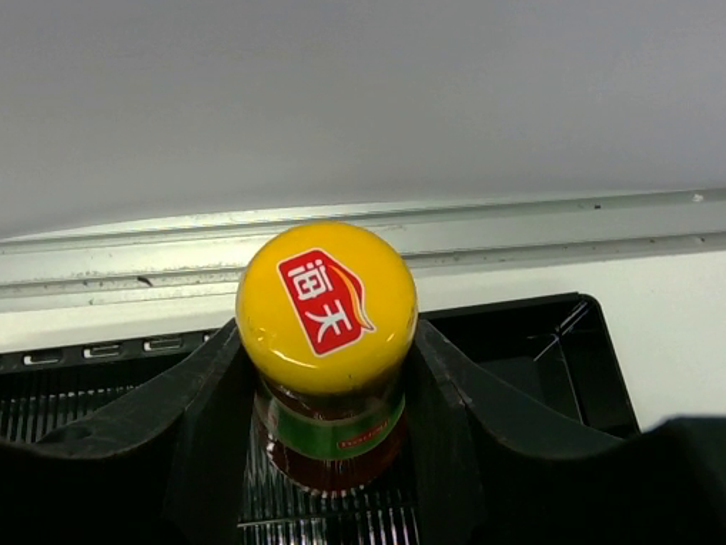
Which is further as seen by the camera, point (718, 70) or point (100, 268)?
point (100, 268)

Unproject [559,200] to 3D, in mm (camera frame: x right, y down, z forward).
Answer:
(121, -45, 353)

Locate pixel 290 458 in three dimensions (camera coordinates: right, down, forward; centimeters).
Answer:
(-2.0, 5.1, 15.4)

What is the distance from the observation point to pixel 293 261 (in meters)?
0.107

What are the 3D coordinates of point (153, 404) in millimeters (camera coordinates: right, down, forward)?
(-33, 21, 87)

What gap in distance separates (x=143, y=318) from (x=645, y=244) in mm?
296

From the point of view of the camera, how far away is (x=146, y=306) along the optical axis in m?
0.320

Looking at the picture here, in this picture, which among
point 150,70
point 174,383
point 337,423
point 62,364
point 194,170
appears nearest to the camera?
point 174,383

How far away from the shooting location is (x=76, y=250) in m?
0.335

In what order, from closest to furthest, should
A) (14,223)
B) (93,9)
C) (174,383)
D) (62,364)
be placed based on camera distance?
(174,383), (93,9), (62,364), (14,223)

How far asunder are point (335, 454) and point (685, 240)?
28.6cm

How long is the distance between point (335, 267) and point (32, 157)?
224 mm

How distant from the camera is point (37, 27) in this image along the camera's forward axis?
0.186 m

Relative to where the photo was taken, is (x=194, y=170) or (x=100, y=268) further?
(x=100, y=268)

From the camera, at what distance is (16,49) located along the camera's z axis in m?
0.194

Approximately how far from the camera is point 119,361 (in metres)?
0.244

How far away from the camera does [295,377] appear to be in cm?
10.0

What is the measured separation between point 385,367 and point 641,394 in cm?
23.5

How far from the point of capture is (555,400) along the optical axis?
28.9 centimetres

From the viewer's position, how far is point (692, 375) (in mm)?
295

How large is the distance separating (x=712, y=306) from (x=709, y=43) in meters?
0.145

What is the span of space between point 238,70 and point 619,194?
0.809ft

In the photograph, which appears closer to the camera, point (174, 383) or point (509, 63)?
point (174, 383)
